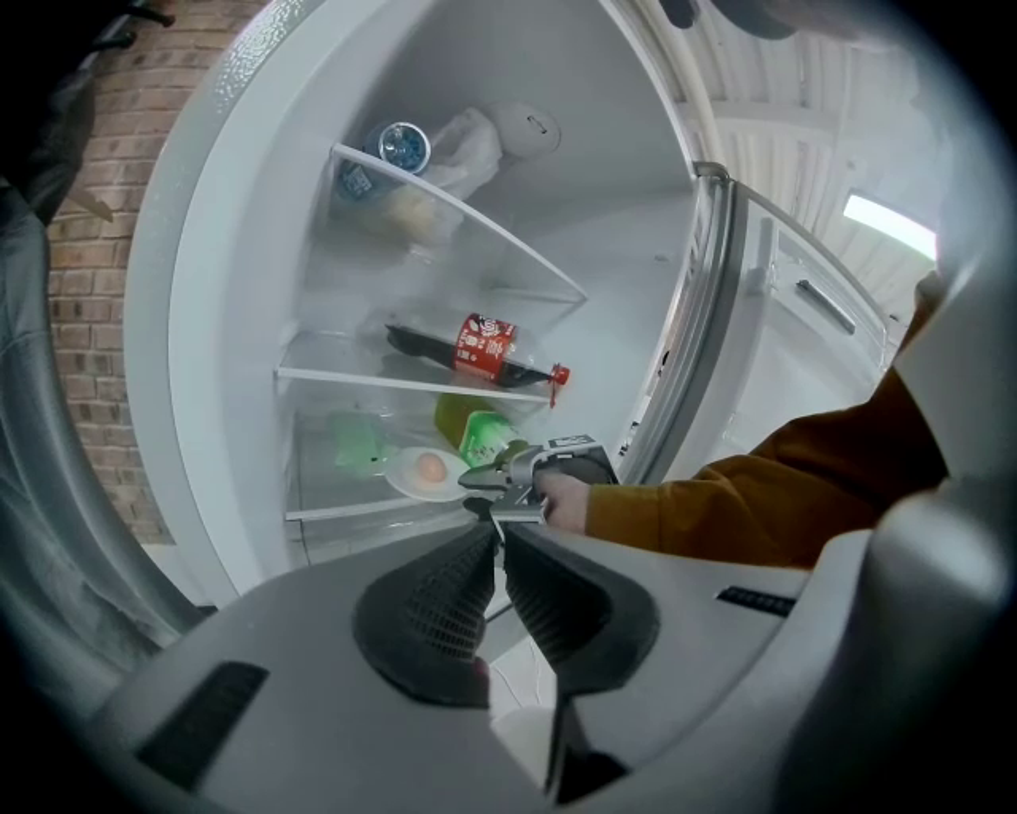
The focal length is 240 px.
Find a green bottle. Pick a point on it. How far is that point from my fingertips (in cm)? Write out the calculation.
Where the fingertips would meet: pixel (522, 516), depth ≈ 11.0 cm
Green bottle: pixel (471, 425), depth ≈ 44.8 cm
Forward = object depth - fingertip depth = 44.8 - 11.0 = 33.8 cm
Right of the fingertips ≈ -7.3 cm
Down from the fingertips ≈ -1.7 cm
Distance = sqrt(forward^2 + right^2 + down^2) = sqrt(33.8^2 + (-7.3)^2 + (-1.7)^2) = 34.6 cm
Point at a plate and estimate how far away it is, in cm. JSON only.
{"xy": [401, 468], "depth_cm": 36.5}
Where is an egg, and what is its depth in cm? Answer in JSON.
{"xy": [433, 471], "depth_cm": 36.5}
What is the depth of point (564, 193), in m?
0.381
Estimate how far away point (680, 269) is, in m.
0.285
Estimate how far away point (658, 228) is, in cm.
29.9
